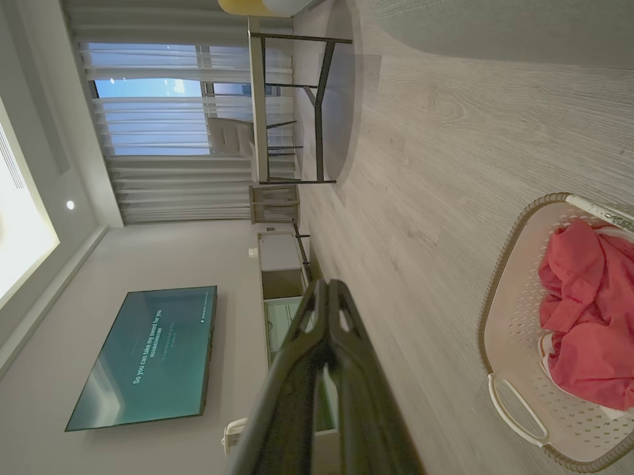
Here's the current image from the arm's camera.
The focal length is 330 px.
[request] Need depth of the wall-mounted screen at <148, 357> from the camera.
A. 26.7 ft
B. 11.9 ft
C. 17.9 ft
D. 8.0 ft
[reply] D. 8.0 ft
[request] Find the distance between the surface at <451, 288> and the camera.
A. 1.7 ft
B. 2.8 ft
[reply] B. 2.8 ft
[request] depth of the surface at <467, 130>
A. 4.3 ft
B. 2.4 ft
[reply] B. 2.4 ft
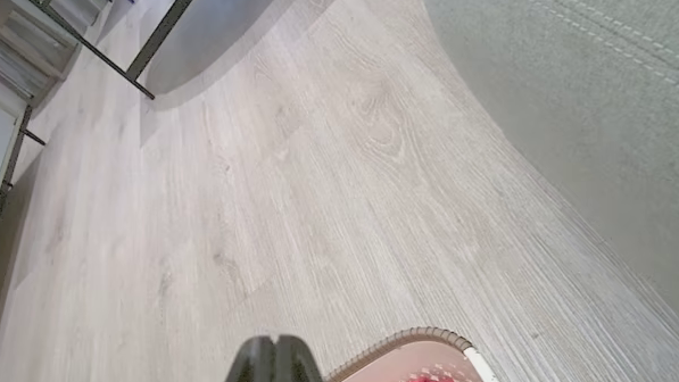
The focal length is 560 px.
[request] Need depth of the surface at <108, 86> from the camera.
A. 16.2 ft
B. 1.9 ft
C. 3.9 ft
D. 7.9 ft
[reply] D. 7.9 ft
[request] Find the distance between the surface at <155, 59> and the camera.
A. 6.9 ft
B. 11.3 ft
[reply] A. 6.9 ft
[request] depth of the surface at <234, 296>
A. 1.5 ft
B. 3.1 ft
[reply] B. 3.1 ft
